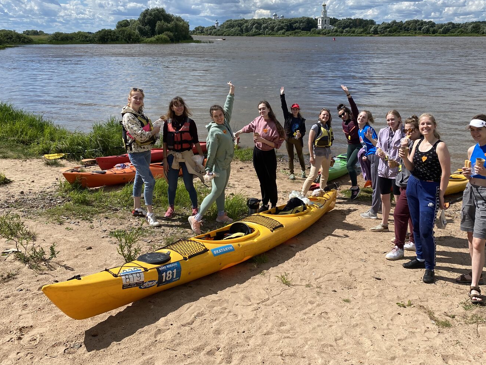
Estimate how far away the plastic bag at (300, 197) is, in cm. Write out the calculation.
Opposite edges: (289, 194), (311, 202)
Physical size ≈ 40.4 cm
Size in pixels = √((311 - 289)² + (202 - 194)²) = 23 px
Focal length ≈ 410 px
Depth = focal length × physical size / size in pixels = 410 × 40.4 / 23 = 720.2 cm
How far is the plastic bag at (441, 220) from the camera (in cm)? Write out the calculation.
Opposite edges: (444, 209), (439, 228)
Physical size ≈ 23.6 cm
Size in pixels = √((444 - 439)² + (228 - 209)²) = 20 px
Depth = focal length × physical size / size in pixels = 410 × 23.6 / 20 = 483.8 cm
